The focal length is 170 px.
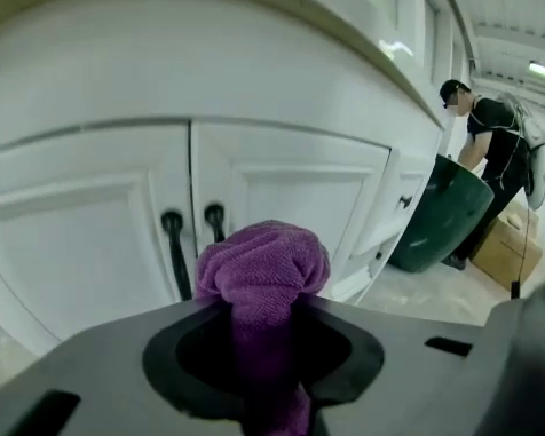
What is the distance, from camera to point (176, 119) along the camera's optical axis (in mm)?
96

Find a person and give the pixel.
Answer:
[494, 140]

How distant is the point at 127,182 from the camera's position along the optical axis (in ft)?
0.32

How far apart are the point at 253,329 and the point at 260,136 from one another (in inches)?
5.28

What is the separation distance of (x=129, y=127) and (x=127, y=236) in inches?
3.42

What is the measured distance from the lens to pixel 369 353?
4.8 cm

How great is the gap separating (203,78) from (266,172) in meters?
0.09

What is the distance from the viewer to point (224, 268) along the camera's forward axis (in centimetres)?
8.4

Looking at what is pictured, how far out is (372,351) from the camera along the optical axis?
0.158ft

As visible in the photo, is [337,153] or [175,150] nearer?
[175,150]

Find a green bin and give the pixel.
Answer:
[444,220]

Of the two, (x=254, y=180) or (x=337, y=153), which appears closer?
(x=254, y=180)

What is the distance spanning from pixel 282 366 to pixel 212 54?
0.20 metres

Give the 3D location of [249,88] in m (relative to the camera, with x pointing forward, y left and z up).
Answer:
(0.108, 0.016, 0.096)

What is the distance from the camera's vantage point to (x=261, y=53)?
0.315ft

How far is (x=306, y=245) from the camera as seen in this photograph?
0.10 meters

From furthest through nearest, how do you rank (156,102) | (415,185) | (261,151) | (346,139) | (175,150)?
(415,185) → (346,139) → (261,151) → (175,150) → (156,102)

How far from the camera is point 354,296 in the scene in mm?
668

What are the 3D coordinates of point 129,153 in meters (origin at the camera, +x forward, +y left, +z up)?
(0.090, 0.096, 0.043)

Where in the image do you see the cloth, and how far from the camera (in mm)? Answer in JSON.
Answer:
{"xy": [261, 270], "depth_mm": 82}
